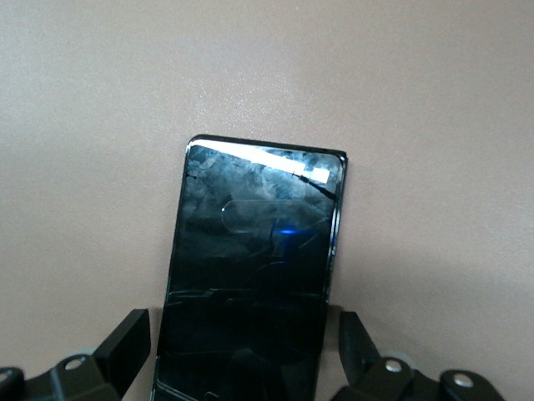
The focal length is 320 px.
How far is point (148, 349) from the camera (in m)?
0.15
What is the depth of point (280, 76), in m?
0.15
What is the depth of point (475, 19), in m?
0.15
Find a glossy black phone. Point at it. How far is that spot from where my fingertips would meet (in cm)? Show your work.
Where the fingertips would meet: pixel (247, 319), depth ≈ 16.4 cm
Glossy black phone: pixel (244, 319), depth ≈ 14.4 cm
Forward = object depth − fingertip depth = 14.4 − 16.4 = -2.0 cm
Right of the fingertips ≈ 0.0 cm
Down from the fingertips ≈ -0.7 cm
Distance = √(forward² + right² + down²) = √((-2.0)² + 0.0² + (-0.7)²) = 2.1 cm
